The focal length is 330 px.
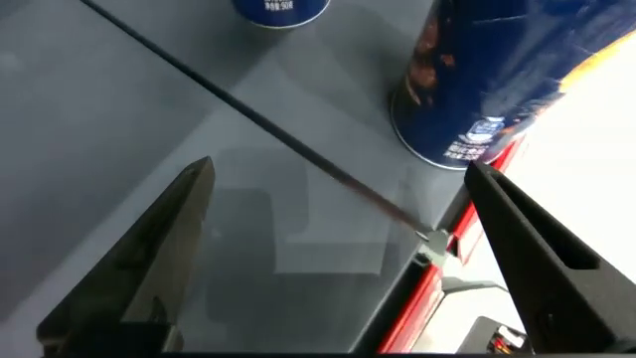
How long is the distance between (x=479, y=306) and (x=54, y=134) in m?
0.926

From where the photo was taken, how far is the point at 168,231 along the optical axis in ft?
0.287

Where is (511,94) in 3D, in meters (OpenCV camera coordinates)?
(0.071, -0.034, 0.120)

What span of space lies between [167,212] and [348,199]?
0.313ft

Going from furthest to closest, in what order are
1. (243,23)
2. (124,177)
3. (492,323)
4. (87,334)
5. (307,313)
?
(492,323)
(243,23)
(124,177)
(307,313)
(87,334)

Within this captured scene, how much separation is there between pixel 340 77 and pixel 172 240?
0.142 metres

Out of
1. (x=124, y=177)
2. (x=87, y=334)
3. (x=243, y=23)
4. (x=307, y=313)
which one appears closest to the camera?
(x=87, y=334)

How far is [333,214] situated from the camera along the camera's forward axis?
16.6cm

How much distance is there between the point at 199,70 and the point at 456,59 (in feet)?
0.476

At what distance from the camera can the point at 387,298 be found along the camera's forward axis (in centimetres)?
15.2

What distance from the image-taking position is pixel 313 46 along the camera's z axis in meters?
0.203

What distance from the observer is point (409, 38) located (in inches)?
8.10

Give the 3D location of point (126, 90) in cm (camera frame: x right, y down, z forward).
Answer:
(-11.0, -5.6, 19.0)

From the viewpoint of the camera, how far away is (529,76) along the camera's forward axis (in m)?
0.110

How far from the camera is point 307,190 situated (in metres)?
0.170

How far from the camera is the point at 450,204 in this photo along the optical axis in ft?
0.550

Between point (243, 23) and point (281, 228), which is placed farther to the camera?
point (243, 23)

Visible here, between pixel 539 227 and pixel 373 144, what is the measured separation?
0.315 feet

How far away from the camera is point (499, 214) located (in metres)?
0.107

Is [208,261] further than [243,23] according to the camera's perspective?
No

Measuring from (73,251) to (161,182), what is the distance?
5.1cm

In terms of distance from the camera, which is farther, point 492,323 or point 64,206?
point 492,323

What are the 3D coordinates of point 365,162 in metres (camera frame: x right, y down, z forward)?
(0.026, -0.013, 0.176)
